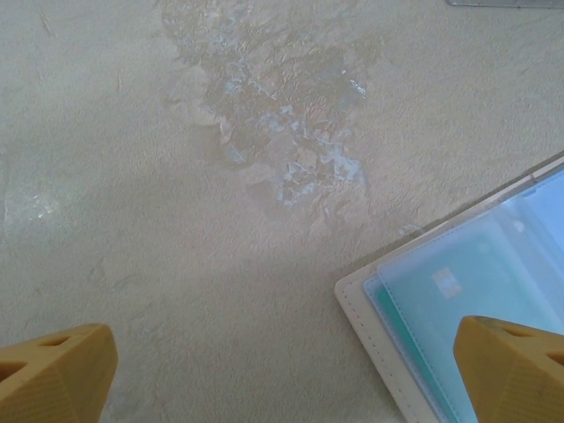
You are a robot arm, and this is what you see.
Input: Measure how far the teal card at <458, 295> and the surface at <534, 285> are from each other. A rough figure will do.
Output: 0.03 meters or so.
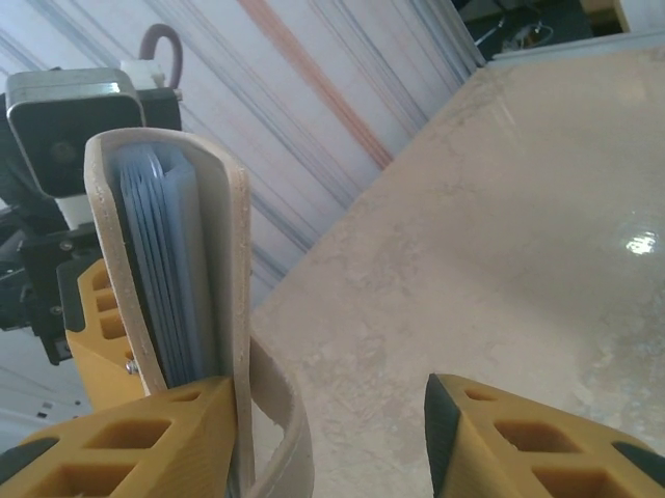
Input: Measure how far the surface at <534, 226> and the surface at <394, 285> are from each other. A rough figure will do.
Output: 0.17 meters or so.
